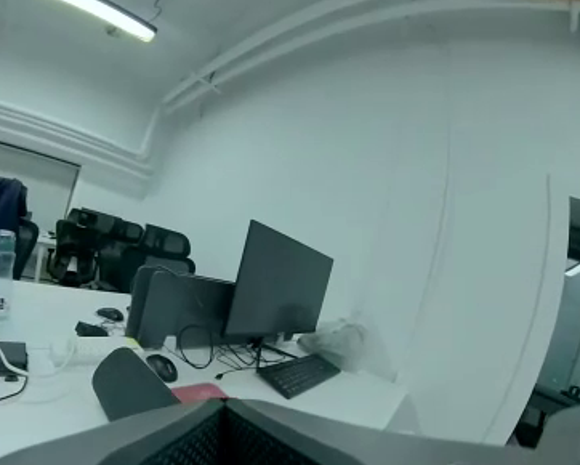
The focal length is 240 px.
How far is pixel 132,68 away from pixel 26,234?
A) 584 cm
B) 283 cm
B)
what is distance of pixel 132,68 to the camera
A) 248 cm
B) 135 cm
A)
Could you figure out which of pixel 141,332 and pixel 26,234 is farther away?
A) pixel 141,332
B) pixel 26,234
B)
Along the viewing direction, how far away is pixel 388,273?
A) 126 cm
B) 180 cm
A)
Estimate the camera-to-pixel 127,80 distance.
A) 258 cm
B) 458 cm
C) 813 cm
A)
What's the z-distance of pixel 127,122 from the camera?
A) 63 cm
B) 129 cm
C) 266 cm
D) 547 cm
C)
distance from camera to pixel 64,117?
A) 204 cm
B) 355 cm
A)
